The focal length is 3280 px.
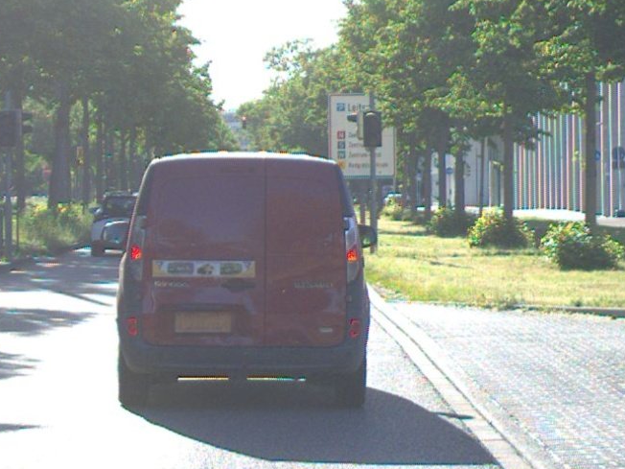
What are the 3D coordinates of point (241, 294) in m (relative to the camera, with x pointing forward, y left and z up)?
(21.97, 0.48, -0.40)

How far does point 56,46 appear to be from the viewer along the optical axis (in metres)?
71.1

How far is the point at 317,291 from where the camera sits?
22.0 m

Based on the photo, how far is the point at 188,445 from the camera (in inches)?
767

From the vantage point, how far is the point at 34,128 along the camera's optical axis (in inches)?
2694

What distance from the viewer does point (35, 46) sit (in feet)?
241

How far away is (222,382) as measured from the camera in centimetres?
2285

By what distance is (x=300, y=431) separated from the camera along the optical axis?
67.5 ft

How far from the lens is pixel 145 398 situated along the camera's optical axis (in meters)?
22.9

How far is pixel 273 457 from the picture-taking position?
18.7m
